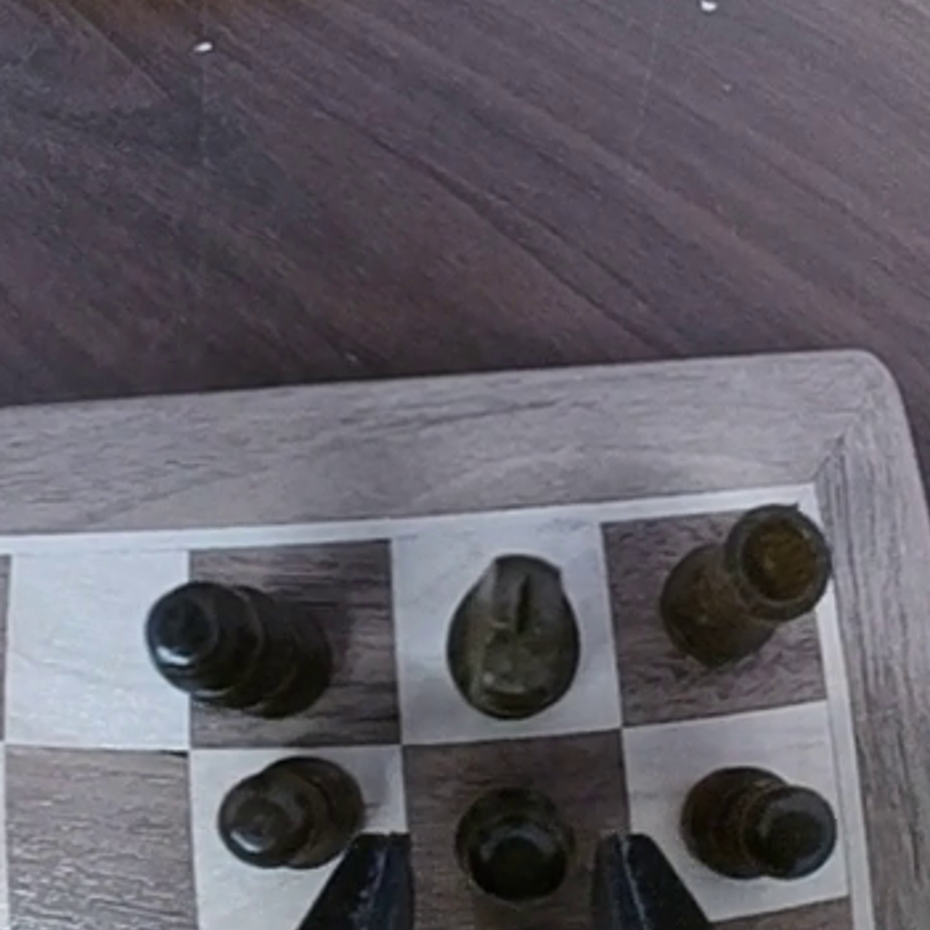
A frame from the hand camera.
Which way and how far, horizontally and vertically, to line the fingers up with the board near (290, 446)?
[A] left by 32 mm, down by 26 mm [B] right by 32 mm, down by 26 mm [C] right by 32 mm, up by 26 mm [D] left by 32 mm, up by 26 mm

D

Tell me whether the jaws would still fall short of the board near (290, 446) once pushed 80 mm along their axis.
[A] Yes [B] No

B

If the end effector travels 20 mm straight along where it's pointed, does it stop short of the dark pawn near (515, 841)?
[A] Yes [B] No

B

